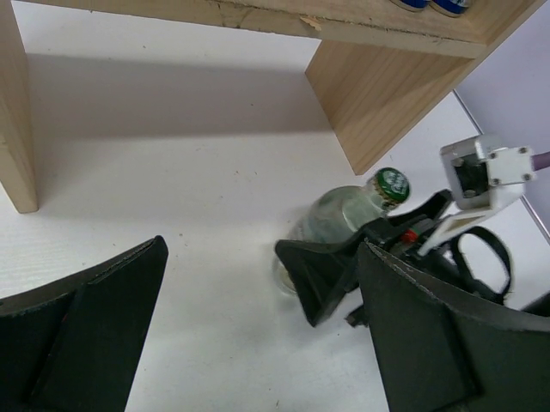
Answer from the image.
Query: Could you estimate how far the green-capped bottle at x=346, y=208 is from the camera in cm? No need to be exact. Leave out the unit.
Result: 24
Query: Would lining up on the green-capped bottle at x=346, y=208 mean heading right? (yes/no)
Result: yes
